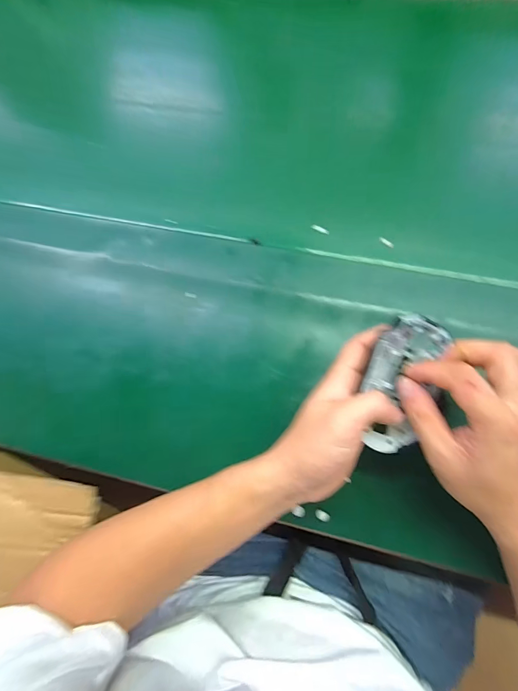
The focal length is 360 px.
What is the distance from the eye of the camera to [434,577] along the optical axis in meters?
0.42

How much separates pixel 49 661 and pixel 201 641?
0.14m

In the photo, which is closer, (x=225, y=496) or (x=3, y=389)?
(x=225, y=496)

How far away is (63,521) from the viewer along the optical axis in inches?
16.08

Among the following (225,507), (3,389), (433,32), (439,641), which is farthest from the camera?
(433,32)

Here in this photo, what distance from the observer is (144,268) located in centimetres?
47.4

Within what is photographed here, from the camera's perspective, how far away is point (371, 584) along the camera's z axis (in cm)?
42.7

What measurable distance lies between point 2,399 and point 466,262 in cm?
77.4

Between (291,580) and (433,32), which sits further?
(433,32)

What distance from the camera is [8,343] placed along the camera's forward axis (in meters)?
0.50

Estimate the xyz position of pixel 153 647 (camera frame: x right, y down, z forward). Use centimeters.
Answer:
(-9.1, 27.4, 33.9)

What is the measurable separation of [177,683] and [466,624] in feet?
1.08

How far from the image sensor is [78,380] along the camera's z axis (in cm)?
47.3

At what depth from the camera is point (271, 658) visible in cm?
31.7

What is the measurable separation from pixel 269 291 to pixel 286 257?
0.149ft

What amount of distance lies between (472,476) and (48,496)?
41.3 cm

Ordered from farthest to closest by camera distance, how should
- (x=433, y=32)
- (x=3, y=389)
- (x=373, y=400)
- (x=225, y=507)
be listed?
(x=433, y=32) → (x=3, y=389) → (x=225, y=507) → (x=373, y=400)

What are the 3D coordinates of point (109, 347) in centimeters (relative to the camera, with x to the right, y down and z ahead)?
(-17.7, 0.5, 47.5)

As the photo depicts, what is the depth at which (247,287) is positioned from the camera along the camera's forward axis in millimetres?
440

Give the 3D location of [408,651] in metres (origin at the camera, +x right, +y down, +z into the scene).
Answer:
(0.170, 0.345, 0.385)

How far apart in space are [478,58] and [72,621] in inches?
33.70

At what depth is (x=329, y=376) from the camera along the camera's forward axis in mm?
301

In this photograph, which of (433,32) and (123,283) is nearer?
(123,283)
